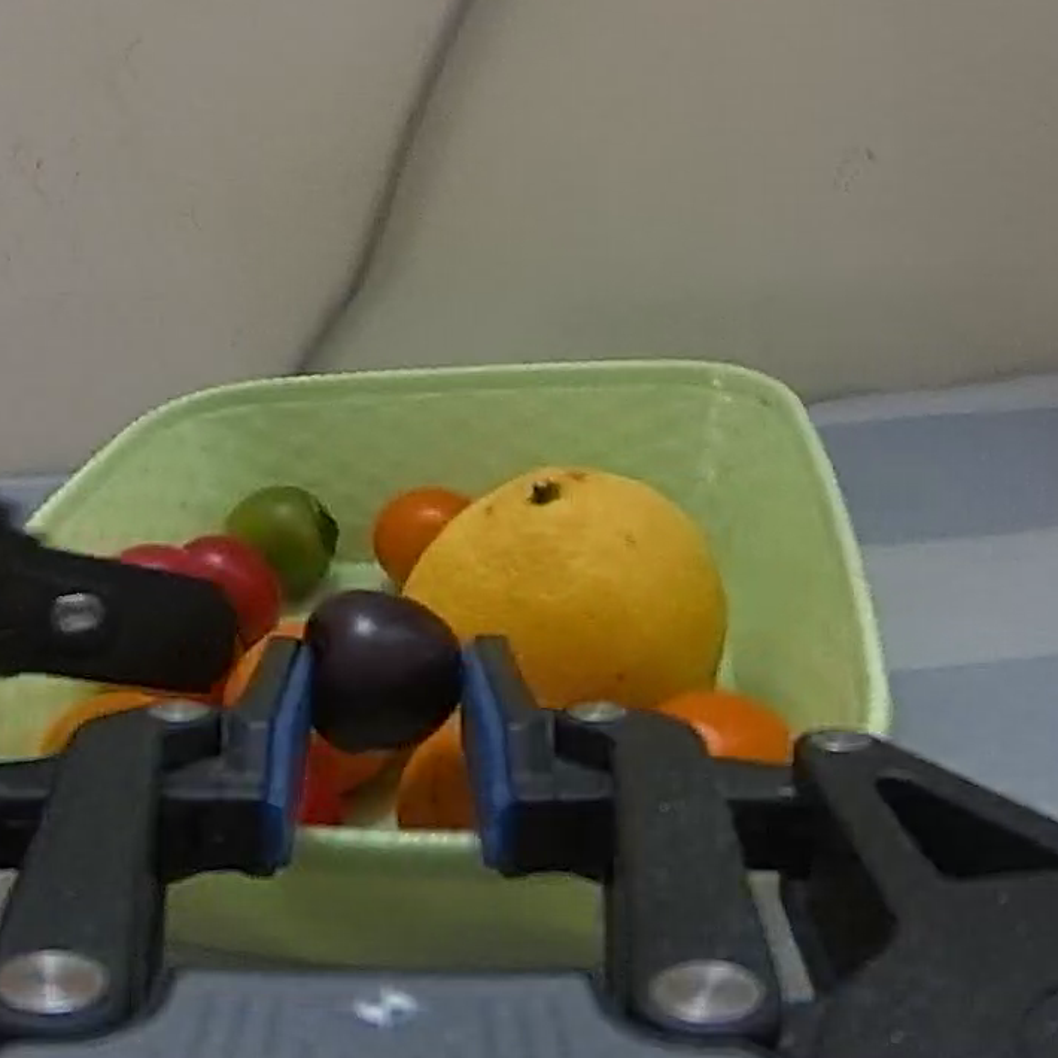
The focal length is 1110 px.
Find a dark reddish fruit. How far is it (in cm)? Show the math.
Location: (383, 657)
Endpoints: (379, 593), (390, 749)
Apparent span = √((390 - 379)² + (749 - 593)²) = 156 px
Actual span ≈ 2.0 cm
Depth = focal length × actual span / apparent span = 1110 × 2.0 / 156 = 14.2 cm
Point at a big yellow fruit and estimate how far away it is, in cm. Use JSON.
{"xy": [590, 571], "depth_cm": 19.4}
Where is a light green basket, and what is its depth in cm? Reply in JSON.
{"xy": [721, 443], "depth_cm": 27.3}
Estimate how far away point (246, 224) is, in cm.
36.1
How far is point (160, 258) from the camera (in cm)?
37.0
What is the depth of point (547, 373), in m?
0.290
